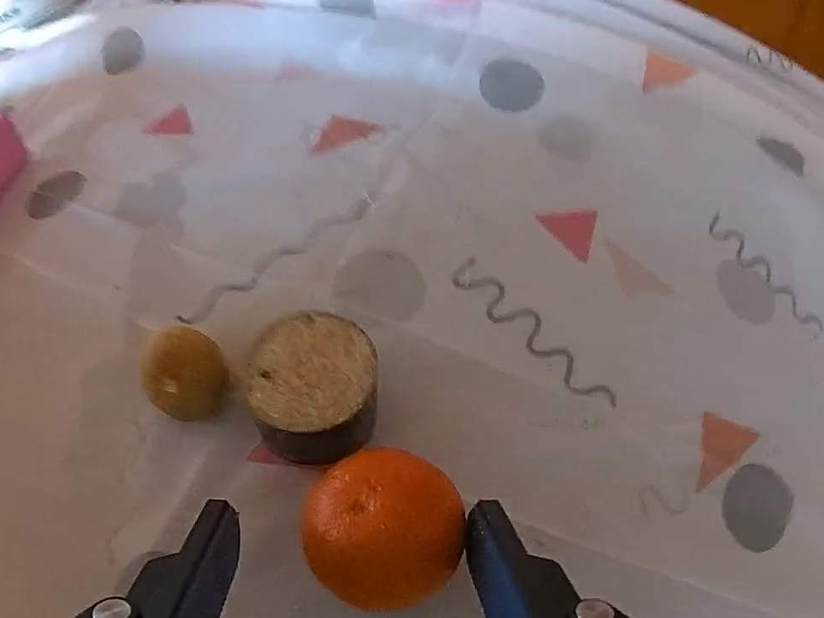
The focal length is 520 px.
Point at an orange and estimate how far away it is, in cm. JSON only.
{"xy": [384, 520], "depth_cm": 10.4}
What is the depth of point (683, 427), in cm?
13.8
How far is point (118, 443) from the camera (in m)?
0.15
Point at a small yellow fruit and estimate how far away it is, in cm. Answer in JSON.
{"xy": [185, 378], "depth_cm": 13.6}
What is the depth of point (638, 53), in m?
0.17
